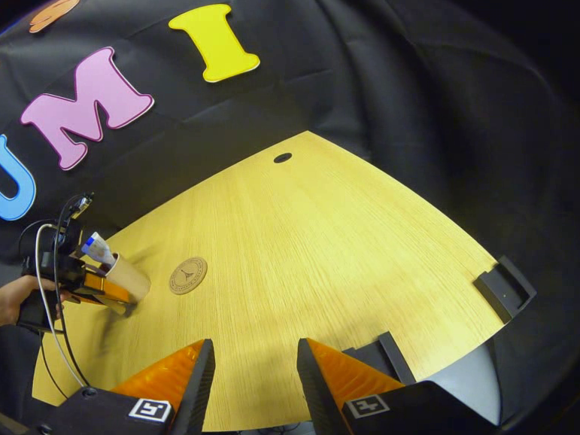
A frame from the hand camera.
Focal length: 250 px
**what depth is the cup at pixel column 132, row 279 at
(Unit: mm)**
approx. 381 mm

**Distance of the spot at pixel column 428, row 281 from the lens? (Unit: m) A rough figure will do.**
approx. 0.22 m

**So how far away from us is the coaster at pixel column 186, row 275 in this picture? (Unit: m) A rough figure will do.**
approx. 0.39 m

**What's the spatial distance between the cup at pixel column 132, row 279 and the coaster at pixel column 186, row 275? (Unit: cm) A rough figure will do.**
approx. 12 cm

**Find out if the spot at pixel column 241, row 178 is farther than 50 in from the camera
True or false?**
false

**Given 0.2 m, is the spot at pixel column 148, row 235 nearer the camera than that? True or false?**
false

